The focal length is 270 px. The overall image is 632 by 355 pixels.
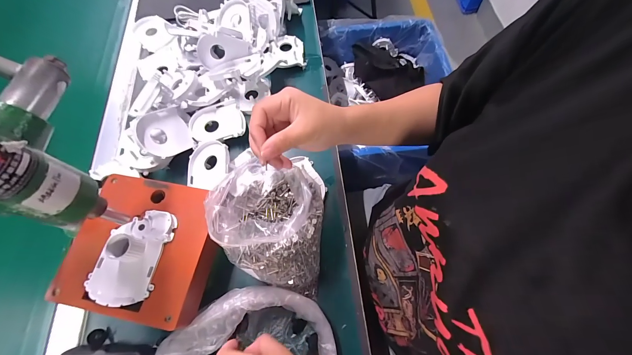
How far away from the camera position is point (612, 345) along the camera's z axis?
0.471 feet

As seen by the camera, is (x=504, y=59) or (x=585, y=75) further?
(x=504, y=59)

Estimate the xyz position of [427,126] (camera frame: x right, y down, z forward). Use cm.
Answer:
(14.9, -6.8, 35.7)

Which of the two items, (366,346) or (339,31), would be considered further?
(339,31)

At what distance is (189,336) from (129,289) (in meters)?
0.08

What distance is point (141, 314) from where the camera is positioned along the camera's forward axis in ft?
0.91

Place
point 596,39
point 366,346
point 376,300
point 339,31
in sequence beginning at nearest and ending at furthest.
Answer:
point 596,39 < point 366,346 < point 376,300 < point 339,31

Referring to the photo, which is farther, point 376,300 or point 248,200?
point 376,300

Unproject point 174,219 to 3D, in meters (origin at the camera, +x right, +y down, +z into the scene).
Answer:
(-0.164, 0.049, 0.312)

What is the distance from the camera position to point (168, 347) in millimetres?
281

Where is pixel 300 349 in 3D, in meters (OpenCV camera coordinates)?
(-0.018, 0.203, 0.318)

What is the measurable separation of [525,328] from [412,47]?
0.79 metres

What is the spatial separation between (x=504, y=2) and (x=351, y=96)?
1.14 meters

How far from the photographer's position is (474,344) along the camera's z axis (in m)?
0.19

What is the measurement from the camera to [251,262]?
0.27m

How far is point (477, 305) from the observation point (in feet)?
0.63

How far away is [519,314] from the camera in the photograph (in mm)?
175

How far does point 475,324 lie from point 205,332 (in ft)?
0.87

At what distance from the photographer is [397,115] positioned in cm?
33.9

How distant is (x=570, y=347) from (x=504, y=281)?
4.3cm

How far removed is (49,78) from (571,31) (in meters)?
0.38

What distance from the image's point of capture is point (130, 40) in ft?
1.64

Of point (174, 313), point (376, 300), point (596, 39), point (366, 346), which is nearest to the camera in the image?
point (596, 39)
